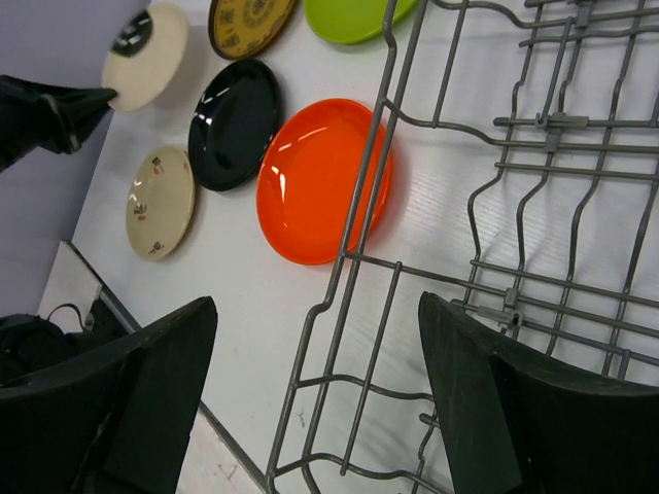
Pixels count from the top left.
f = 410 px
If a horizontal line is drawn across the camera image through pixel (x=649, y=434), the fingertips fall above it.
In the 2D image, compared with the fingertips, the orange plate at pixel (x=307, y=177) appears higher.
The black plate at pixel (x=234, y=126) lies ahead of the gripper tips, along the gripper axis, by 32.1 centimeters.
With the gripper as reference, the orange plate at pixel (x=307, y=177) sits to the left.
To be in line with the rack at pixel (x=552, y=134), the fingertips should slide 14.9 centimeters right.
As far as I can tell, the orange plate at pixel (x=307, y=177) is 38.4 centimeters from the camera.
